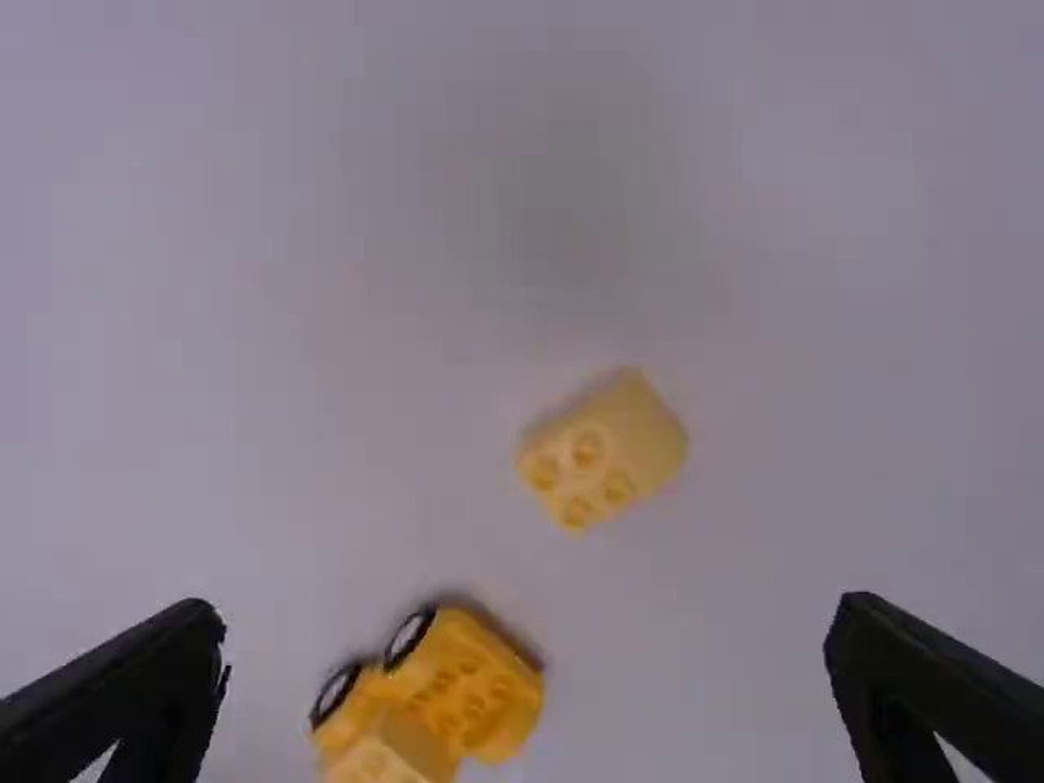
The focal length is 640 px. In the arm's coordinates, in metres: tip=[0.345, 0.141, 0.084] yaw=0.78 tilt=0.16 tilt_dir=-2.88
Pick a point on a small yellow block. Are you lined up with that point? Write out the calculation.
Small yellow block: at (599, 455)
Where the gripper would land: (582, 371)
Error right in the picture: about 0.007 m
Error up in the picture: about -0.021 m
Picture right, in the arm's axes = (cos(yaw), sin(yaw)) = (cos(0.78), sin(0.78)) = (0.711, 0.703)
Picture up, in the arm's axes = (-sin(yaw), cos(yaw)) = (-0.703, 0.711)
Move = error right * picture right + error up * picture up = 0.007 * (0.711, 0.703) + (-0.021) * (-0.703, 0.711) = (0.020, -0.010) m
New position = tip + move = (0.345, 0.141) + (0.020, -0.010) = (0.365, 0.131) m
Length of the move = sqrt(0.020^2 + (-0.010)^2) = 0.022 m
Lined up (within 0.02 m)? 0.022 >= 0.02, so no
